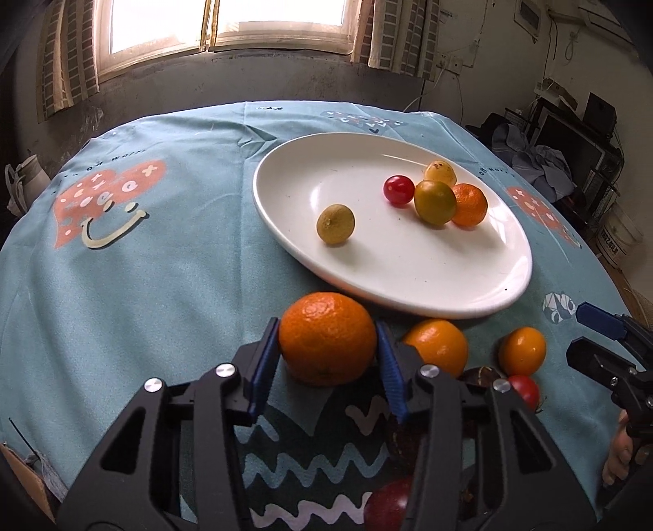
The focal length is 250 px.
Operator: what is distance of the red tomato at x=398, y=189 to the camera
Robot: 214 mm
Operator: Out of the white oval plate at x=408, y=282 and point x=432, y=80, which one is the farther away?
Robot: point x=432, y=80
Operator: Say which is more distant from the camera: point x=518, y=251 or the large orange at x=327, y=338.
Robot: point x=518, y=251
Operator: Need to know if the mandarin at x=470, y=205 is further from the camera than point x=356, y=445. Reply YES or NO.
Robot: YES
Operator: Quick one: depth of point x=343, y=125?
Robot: 347 mm
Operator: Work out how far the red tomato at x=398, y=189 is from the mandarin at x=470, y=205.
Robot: 73 mm
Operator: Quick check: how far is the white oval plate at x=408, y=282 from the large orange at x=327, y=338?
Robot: 89 mm
